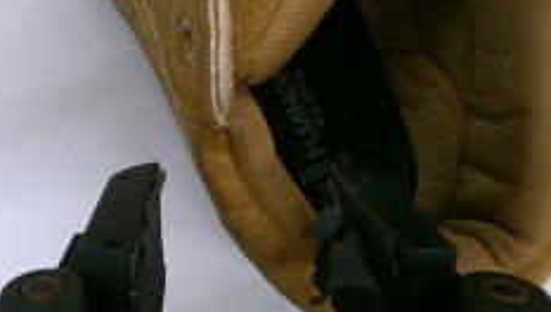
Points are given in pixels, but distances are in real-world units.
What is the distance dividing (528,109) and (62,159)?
0.626 feet

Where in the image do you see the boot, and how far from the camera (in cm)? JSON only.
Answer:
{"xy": [360, 50], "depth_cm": 20.2}

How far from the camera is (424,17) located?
0.572ft

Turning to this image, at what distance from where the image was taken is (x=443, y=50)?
16.9 centimetres

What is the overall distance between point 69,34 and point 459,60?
0.546 ft

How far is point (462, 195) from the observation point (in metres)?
0.14

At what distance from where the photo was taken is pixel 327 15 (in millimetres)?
202

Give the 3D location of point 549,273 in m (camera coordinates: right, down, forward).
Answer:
(0.060, 0.026, 0.122)

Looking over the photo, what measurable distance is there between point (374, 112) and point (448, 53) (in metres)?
0.04

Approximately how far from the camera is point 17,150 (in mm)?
228

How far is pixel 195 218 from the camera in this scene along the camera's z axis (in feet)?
0.81

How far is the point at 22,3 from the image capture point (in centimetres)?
22.5

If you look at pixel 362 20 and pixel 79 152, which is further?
pixel 79 152

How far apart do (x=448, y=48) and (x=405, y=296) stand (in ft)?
0.35

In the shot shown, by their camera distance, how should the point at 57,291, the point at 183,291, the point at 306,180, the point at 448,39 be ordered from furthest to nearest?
the point at 183,291 → the point at 306,180 → the point at 448,39 → the point at 57,291

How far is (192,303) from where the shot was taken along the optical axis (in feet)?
0.82

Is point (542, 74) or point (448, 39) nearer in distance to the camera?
point (542, 74)

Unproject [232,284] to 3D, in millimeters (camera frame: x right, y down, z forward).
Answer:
(-22, 65, 254)
